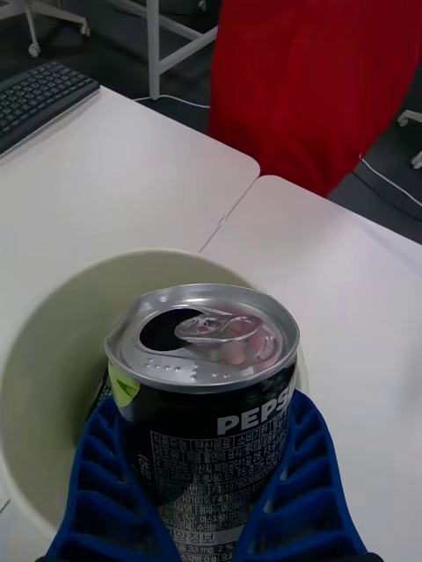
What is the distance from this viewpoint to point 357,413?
45.8 centimetres

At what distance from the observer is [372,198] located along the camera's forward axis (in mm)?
1809

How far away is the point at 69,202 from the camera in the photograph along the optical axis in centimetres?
59.8

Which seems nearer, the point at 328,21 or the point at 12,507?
the point at 12,507

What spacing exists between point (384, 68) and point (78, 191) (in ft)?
1.816

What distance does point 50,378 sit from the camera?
0.285m

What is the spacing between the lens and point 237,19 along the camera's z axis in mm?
588

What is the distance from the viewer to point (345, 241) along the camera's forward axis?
0.608 m

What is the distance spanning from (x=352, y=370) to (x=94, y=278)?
385 mm

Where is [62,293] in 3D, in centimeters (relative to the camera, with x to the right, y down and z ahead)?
(-11.1, 0.8, 26.1)

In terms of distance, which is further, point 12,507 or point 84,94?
point 84,94

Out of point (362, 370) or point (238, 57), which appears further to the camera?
point (238, 57)

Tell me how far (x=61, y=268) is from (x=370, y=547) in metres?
0.538

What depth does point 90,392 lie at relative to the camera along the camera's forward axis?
14.00 inches

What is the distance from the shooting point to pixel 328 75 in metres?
0.575

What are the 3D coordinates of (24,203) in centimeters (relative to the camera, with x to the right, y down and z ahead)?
(-31.8, -13.7, 58.8)

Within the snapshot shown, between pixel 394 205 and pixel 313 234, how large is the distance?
144.9cm
